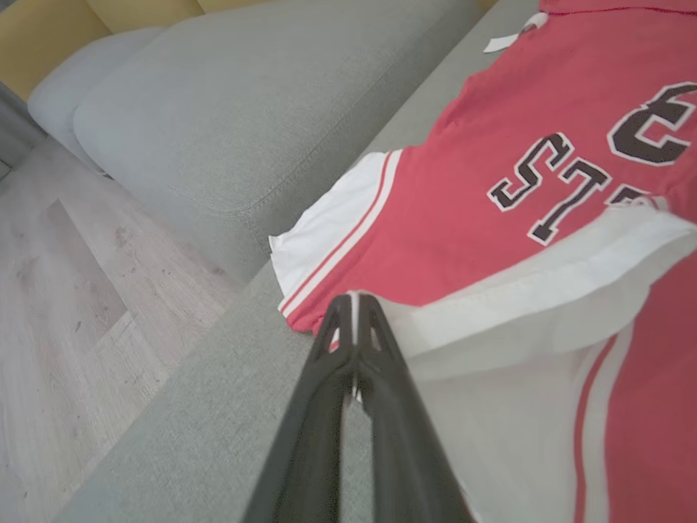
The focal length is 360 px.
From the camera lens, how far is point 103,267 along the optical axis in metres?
1.17

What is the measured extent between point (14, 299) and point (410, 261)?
1.72 metres

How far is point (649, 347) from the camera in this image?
0.465 feet

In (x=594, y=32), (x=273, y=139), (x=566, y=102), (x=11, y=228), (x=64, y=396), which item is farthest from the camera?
(x=11, y=228)

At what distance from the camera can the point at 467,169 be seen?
0.796 ft

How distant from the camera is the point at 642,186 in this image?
0.19 metres

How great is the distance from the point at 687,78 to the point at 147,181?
27.38 inches

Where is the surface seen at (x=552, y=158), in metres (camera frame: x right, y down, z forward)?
(0.128, -0.064, 0.220)

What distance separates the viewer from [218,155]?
0.49 meters

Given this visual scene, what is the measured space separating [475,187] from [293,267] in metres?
0.15

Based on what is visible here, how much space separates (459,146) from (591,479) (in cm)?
21.4

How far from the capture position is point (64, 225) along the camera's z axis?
150.5cm

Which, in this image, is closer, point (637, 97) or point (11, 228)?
point (637, 97)

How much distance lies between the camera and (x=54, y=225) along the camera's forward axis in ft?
5.14

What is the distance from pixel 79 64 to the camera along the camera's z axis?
1.52 metres

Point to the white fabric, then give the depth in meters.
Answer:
(526,290), 0.124 meters

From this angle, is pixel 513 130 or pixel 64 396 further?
pixel 64 396

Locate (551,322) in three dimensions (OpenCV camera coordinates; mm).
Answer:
(72, 22, 123)
